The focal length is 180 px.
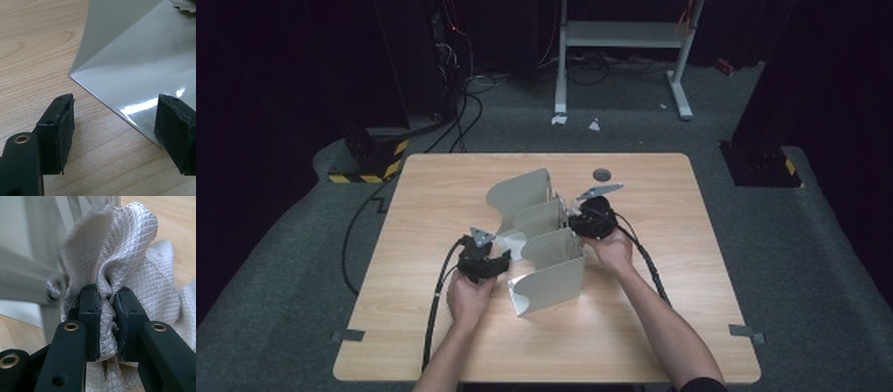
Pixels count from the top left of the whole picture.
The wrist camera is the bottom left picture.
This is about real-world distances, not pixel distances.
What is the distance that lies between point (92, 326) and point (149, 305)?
0.158 ft

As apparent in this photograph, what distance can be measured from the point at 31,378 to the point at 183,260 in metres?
0.176

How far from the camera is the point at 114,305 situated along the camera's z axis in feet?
0.309

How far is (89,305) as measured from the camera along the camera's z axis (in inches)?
3.32

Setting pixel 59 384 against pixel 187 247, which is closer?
pixel 59 384

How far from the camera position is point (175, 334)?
0.227ft

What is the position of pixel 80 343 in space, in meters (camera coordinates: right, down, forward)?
(-0.006, 0.018, 0.063)

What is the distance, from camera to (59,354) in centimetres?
5.7

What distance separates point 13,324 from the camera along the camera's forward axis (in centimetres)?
17.2

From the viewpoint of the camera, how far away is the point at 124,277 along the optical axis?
98mm

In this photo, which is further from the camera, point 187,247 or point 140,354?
point 187,247

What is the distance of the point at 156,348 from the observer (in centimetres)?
6.2

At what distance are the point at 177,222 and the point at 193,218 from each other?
1.9cm

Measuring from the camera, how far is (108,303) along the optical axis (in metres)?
0.096

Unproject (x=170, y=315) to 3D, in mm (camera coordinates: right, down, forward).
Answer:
(50, 15, 124)

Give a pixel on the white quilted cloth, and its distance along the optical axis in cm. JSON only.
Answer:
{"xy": [130, 248], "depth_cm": 9.1}

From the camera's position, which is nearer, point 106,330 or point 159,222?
point 106,330

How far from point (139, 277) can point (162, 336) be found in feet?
0.163

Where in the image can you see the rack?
(40, 241)
